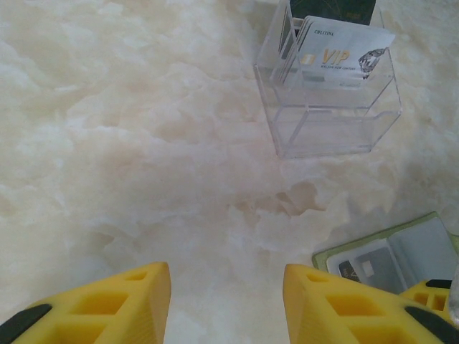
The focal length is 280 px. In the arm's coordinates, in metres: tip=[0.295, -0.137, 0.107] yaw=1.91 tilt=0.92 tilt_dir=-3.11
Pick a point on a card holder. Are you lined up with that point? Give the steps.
Card holder: pixel (387, 251)
Going straight down, the gripper lands at: (170, 284)
Gap right in the picture ≈ 0.181 m
Gap up in the picture ≈ 0.030 m
Picture right, in the arm's axes = (cos(yaw), sin(yaw)) = (cos(1.91), sin(1.91)) = (-0.333, 0.943)
Picture up, in the arm's axes = (-sin(yaw), cos(yaw)) = (-0.943, -0.333)
Move = gap right × picture right + gap up × picture up = 0.181 × (-0.333, 0.943) + 0.030 × (-0.943, -0.333) = (-0.089, 0.161) m
New position = tip + move = (0.295, -0.137) + (-0.089, 0.161) = (0.206, 0.024) m
Length of the move = √((-0.089)² + 0.161²) = 0.184 m
Lined up (within 0.02 m)? 0.184 ≥ 0.02, so no
